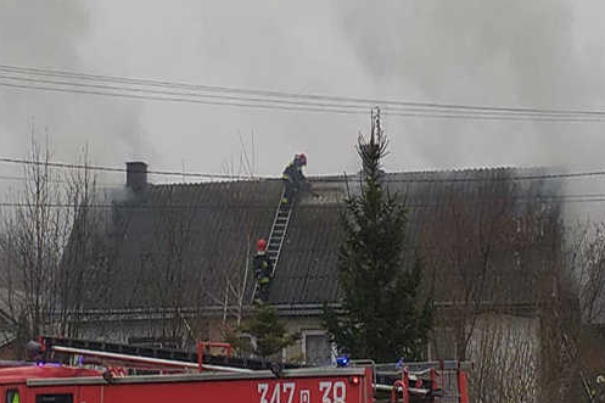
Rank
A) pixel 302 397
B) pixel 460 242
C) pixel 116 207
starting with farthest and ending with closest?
pixel 116 207, pixel 460 242, pixel 302 397

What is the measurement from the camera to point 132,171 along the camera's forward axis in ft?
147

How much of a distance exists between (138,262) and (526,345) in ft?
47.3

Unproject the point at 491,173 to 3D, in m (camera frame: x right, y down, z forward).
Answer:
(5.11, -0.76, 35.13)

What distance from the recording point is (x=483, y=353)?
26.5 metres

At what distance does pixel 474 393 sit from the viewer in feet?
85.8

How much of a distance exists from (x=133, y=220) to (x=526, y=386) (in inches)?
708

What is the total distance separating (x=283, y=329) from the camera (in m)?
29.0

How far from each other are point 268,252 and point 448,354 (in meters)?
14.9

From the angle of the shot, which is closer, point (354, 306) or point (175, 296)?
point (354, 306)

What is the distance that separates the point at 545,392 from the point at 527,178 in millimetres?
8828

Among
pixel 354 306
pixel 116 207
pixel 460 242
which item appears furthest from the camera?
pixel 116 207

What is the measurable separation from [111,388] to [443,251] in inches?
684

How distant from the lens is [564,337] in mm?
27697

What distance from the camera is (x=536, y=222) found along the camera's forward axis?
3120cm

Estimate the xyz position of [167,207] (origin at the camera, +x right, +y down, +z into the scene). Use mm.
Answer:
(-4447, 199, 42806)

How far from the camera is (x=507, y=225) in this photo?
3033 cm

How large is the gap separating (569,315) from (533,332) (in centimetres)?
170

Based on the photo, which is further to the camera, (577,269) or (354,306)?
(577,269)

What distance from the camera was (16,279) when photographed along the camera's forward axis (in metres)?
32.6

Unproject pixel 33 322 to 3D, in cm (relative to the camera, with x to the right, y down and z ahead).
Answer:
(-641, 287, 3111)

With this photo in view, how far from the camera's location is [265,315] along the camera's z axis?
28898 millimetres

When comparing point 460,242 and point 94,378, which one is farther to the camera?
point 460,242
